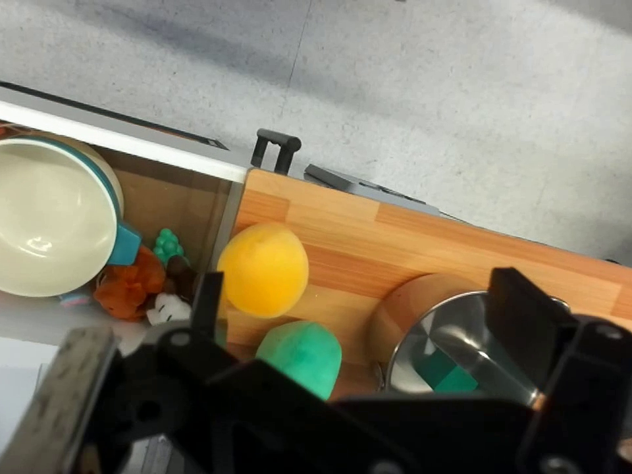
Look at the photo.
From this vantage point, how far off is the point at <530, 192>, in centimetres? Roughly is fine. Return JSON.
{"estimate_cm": 109}
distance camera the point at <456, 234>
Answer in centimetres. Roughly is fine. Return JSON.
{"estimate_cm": 41}
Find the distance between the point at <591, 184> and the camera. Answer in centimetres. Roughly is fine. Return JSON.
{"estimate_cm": 112}
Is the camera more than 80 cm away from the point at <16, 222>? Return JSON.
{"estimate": false}
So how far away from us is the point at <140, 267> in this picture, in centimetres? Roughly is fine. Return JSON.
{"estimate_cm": 40}
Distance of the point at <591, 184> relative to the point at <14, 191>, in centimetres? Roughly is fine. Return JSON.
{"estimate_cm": 113}
